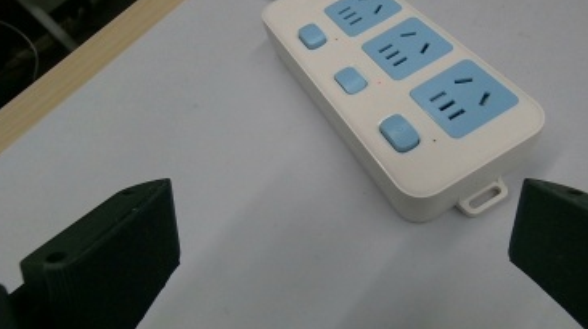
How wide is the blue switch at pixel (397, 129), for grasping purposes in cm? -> 1.2 cm
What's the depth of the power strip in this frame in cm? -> 15.4 cm
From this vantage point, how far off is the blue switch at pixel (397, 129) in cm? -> 15.4 cm
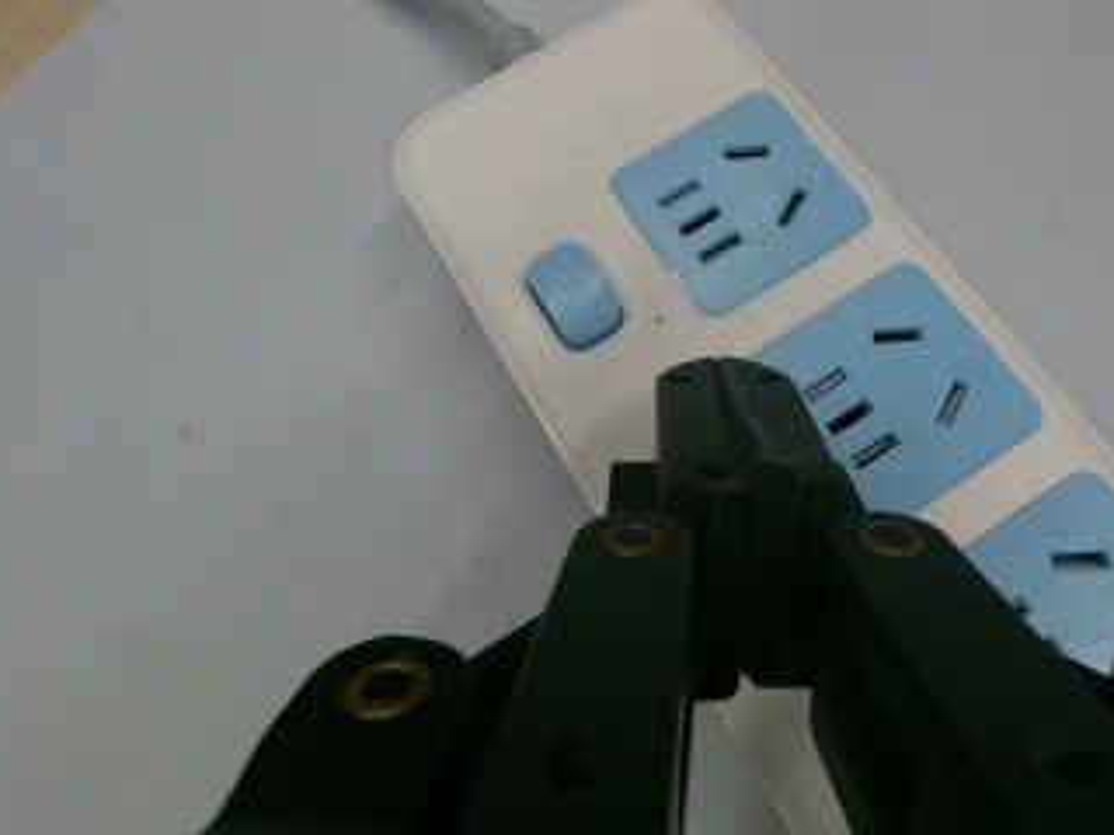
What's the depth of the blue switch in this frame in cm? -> 12.6 cm
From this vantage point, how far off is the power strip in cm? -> 13.1 cm
